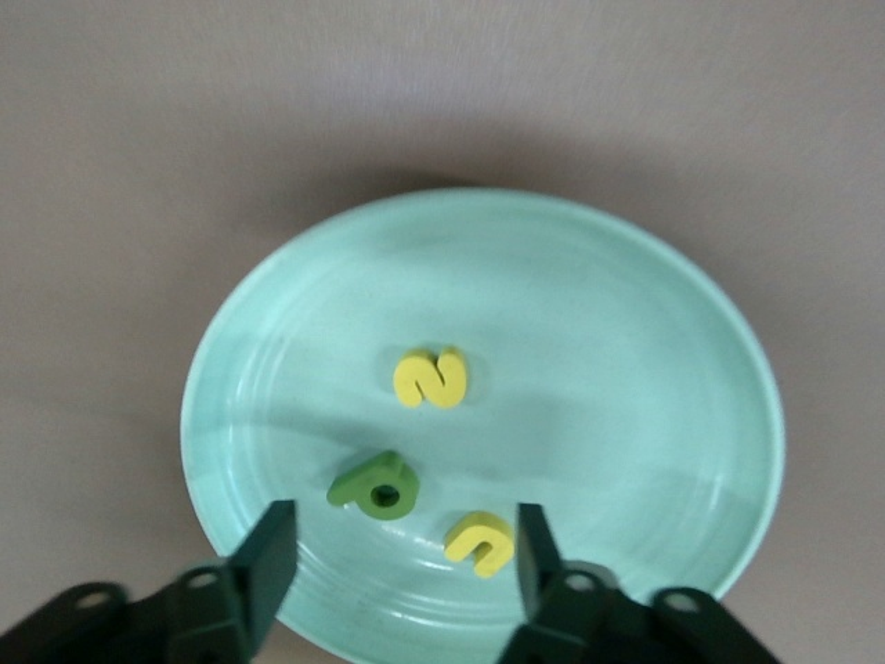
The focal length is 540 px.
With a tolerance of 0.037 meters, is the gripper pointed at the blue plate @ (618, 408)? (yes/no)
no

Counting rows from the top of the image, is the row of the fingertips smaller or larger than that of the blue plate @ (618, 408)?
larger

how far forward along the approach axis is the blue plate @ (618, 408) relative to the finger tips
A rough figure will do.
1 inch

